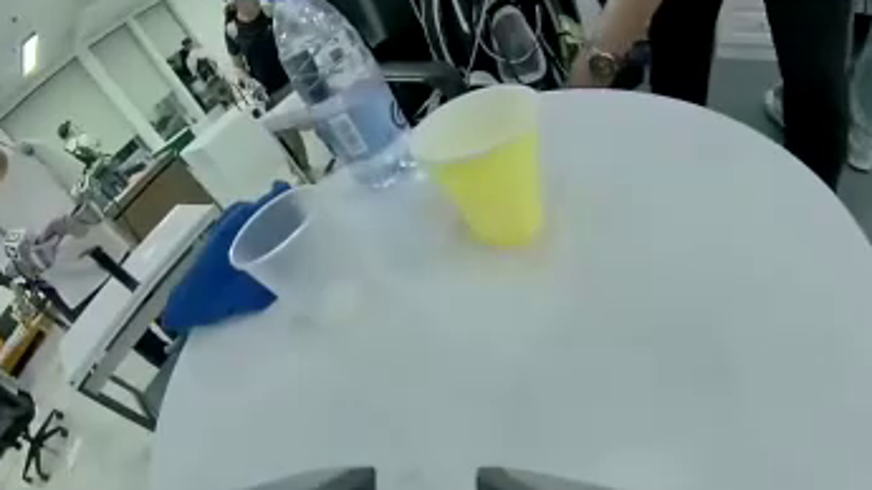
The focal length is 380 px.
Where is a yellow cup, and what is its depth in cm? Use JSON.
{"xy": [494, 170], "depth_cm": 18.3}
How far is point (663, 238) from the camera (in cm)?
18.6
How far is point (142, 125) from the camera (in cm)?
456.8
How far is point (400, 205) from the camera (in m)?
0.309
